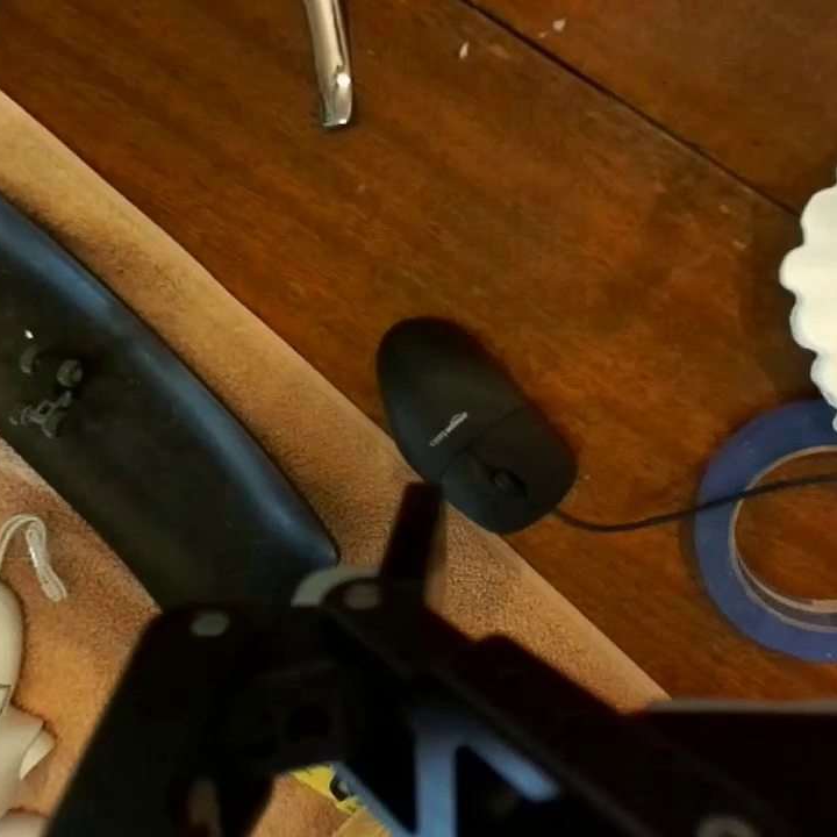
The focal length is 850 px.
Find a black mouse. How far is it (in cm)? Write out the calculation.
Location: (481, 443)
Edges: (385, 336), (542, 515)
Apparent size = sqrt((542 - 385)^2 + (515 - 336)^2) = 238 px
Actual size: about 10.5 cm
Depth = focal length * actual size / apparent size = 850 * 10.5 / 238 = 37.5 cm
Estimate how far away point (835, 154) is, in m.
0.337
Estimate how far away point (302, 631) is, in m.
0.114
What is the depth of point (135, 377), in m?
0.408
